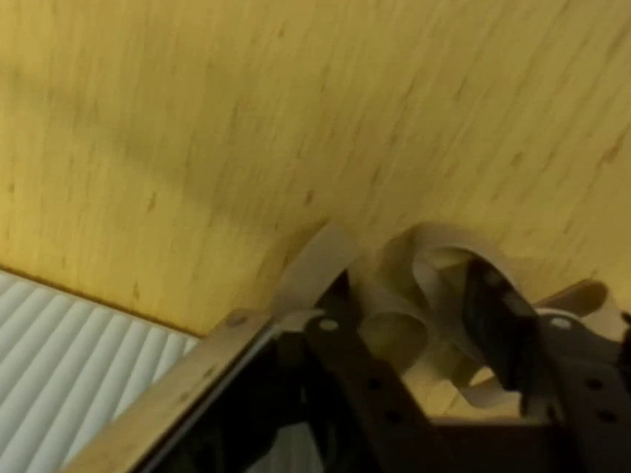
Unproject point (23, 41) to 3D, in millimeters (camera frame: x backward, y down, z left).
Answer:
(-139, -50, 74)

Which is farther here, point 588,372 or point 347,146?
point 347,146

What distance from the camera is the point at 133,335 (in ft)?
0.553

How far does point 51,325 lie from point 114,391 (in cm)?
3.1

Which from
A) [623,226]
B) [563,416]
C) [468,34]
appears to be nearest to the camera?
[563,416]

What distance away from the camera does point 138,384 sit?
0.499ft

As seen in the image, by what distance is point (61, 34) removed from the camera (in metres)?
0.137

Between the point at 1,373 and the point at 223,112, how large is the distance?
0.291ft

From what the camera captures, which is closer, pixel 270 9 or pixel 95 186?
pixel 270 9

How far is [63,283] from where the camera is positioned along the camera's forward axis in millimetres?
176

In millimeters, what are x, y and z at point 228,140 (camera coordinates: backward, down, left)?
(-149, -26, 24)

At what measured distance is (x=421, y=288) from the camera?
16.2 cm

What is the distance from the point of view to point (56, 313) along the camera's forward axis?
0.164 m

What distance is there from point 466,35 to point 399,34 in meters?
0.016

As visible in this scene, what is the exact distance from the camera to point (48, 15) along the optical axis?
13.5 cm

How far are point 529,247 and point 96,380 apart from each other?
0.129 metres

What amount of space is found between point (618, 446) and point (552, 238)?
88 mm

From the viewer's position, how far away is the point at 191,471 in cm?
9.2

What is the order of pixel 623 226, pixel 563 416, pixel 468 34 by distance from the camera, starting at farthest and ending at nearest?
pixel 623 226, pixel 468 34, pixel 563 416

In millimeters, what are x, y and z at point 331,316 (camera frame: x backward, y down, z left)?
(-130, 19, -4)

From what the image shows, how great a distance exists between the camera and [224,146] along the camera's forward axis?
0.490 ft

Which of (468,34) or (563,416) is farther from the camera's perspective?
(468,34)
